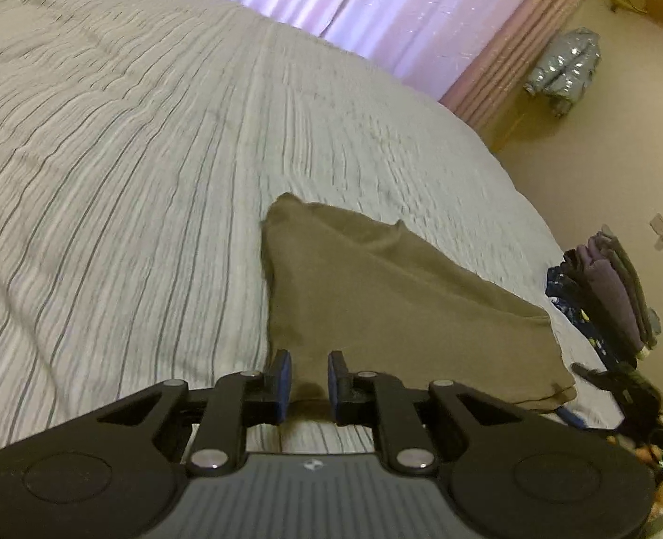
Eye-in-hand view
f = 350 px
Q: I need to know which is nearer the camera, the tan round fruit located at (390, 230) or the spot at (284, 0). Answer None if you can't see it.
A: None
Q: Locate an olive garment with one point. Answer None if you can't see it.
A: (394, 311)
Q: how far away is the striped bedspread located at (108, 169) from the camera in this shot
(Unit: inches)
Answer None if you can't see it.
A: 8.9 inches.
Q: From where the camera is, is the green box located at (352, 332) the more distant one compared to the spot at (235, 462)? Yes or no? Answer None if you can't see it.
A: None
